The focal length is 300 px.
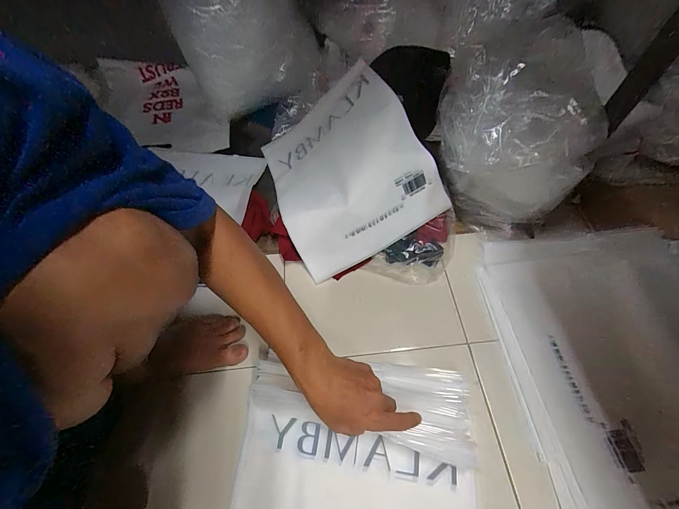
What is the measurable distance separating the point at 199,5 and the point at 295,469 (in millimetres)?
848

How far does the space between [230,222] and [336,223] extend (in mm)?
237

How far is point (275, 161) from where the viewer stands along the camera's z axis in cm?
69.1

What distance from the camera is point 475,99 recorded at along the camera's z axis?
1.556 feet

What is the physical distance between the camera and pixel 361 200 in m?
0.527

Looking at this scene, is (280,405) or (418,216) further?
(418,216)

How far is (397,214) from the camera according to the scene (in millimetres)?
547

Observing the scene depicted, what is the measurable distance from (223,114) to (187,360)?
0.613 meters

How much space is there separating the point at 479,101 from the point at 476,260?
267mm

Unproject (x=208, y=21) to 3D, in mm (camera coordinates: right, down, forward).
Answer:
(-267, -476, 609)

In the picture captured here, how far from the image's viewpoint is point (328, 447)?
412 millimetres

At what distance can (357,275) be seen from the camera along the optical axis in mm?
559

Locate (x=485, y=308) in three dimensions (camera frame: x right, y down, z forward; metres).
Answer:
(0.255, 0.093, 0.519)

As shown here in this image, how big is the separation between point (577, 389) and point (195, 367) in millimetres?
587

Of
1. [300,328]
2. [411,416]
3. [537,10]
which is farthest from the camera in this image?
[537,10]

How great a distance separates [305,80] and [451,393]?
0.774m

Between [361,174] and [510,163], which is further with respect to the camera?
[361,174]

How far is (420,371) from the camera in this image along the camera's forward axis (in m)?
0.433

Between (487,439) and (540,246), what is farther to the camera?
(540,246)

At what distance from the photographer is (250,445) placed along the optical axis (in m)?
0.417

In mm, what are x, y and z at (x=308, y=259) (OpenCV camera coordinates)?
(-57, 9, 555)

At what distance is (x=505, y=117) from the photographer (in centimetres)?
43.6

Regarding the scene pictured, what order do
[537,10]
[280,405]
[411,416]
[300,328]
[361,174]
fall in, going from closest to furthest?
[300,328], [411,416], [280,405], [361,174], [537,10]
